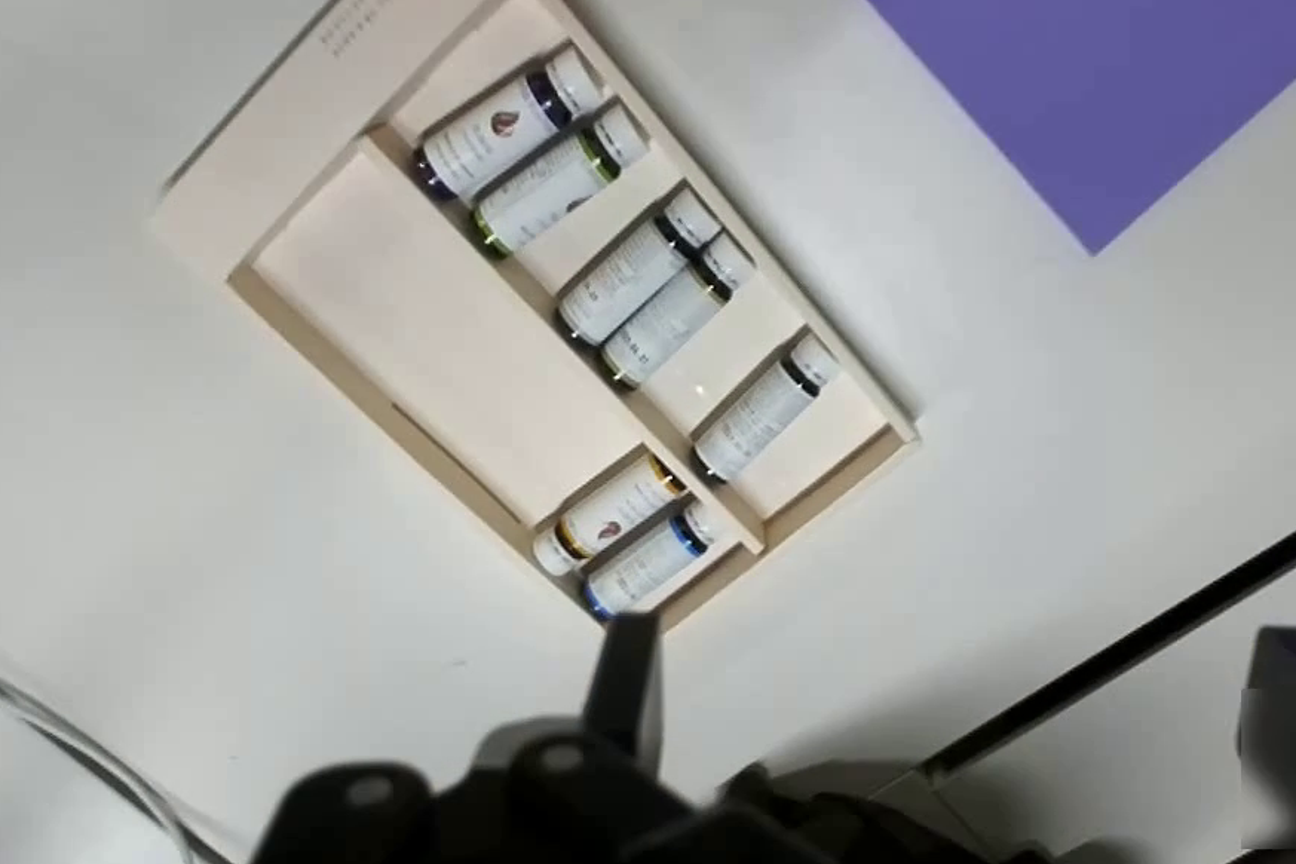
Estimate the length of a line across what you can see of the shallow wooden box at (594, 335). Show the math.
Actual span ≈ 28.6 cm
Endpoints: (287, 52), (803, 527)
Span in the image = √((803 − 287)² + (527 − 52)²) = 701 px
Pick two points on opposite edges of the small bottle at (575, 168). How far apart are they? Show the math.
Actual span ≈ 7.7 cm
Endpoints: (482, 239), (635, 124)
Span in the image = √((635 − 482)² + (239 − 124)²) = 191 px
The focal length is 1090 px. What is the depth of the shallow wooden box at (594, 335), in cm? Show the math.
Distance = focal length × actual span ÷ span in the image = 1090 × 28.6 ÷ 701 = 44.5 cm
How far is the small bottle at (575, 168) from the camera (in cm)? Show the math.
Distance = focal length × actual span ÷ span in the image = 1090 × 7.7 ÷ 191 = 43.9 cm
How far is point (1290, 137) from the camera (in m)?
0.46
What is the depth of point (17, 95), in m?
0.44
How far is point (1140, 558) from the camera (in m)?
0.55
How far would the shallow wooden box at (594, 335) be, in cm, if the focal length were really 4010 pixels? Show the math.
Distance = focal length × actual span ÷ span in the image = 4010 × 28.6 ÷ 701 = 163.6 cm
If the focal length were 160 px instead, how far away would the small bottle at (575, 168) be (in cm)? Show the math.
Distance = focal length × actual span ÷ span in the image = 160 × 7.7 ÷ 191 = 6.5 cm
